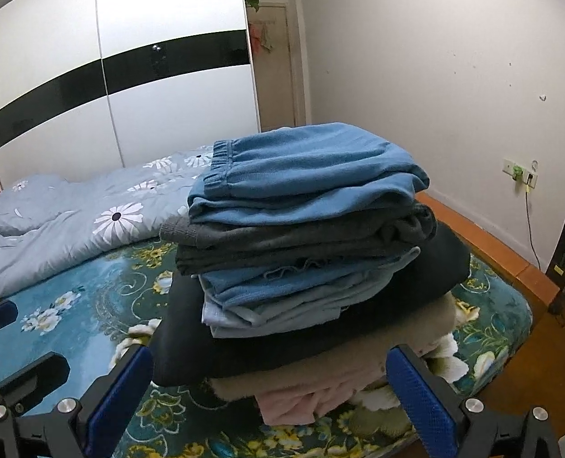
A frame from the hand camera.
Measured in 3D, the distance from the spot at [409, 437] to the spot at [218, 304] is 32.6 cm.
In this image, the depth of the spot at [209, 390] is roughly 33.2 cm.
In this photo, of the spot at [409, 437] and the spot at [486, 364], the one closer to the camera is the spot at [409, 437].
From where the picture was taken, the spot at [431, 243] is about 28.2 cm away.
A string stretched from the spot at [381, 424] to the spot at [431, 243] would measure 24.8 cm.
